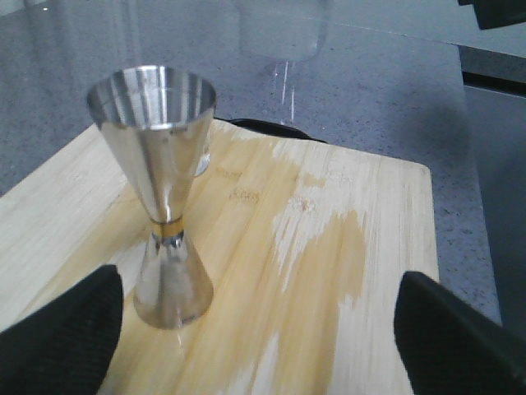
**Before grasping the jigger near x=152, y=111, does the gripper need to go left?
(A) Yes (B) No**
(A) Yes

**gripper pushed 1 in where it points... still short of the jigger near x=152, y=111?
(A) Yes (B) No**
(A) Yes

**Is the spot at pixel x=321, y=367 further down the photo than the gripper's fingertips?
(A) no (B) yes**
(B) yes

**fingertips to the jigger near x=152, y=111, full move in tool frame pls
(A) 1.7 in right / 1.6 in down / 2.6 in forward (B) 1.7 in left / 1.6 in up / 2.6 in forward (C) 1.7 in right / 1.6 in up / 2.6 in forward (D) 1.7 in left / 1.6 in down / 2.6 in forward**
(B) 1.7 in left / 1.6 in up / 2.6 in forward

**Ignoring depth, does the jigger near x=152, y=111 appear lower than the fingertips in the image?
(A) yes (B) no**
(B) no

